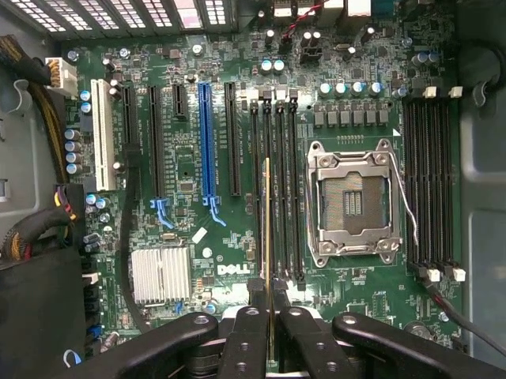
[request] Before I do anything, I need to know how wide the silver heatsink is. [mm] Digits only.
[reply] 45
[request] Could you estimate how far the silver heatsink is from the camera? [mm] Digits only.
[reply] 250
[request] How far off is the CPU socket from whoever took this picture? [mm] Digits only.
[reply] 254
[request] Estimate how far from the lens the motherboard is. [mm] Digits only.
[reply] 253
